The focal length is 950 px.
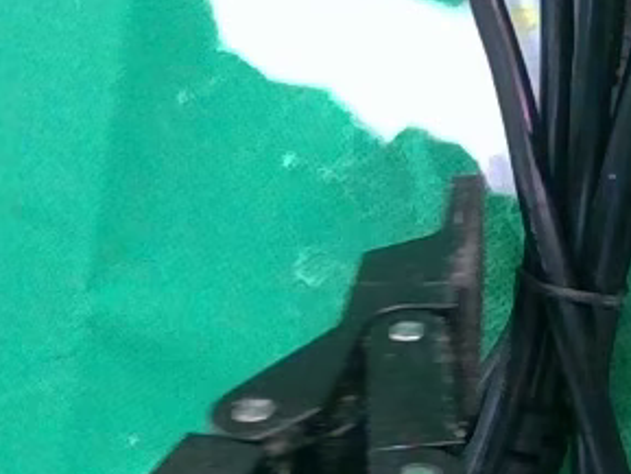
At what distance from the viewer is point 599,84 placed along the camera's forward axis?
137mm

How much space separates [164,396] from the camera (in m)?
0.21

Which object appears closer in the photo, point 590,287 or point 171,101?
point 590,287

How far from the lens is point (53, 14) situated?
8.06 inches

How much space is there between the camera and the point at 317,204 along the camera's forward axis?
0.19 meters

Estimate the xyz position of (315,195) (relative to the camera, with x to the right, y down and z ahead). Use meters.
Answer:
(0.001, -0.008, 0.187)

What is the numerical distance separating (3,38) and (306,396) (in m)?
0.13

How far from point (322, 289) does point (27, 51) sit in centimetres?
7.9

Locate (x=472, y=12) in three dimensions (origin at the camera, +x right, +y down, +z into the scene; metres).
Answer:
(0.025, -0.036, 0.151)

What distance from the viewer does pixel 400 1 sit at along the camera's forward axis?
17.3 centimetres

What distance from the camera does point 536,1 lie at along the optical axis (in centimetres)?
15.9

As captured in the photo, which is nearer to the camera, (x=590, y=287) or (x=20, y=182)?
(x=590, y=287)

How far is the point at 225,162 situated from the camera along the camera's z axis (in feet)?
0.63

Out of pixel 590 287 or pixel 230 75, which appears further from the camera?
pixel 230 75

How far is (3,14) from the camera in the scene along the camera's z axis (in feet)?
0.69

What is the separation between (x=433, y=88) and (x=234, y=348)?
0.222ft

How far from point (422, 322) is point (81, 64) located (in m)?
0.11

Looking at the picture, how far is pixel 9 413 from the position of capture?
0.23 m

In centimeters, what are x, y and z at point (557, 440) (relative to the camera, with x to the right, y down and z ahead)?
(4.2, 3.5, 16.0)

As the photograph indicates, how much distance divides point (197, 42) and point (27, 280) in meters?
0.07

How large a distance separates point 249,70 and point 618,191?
0.263 ft
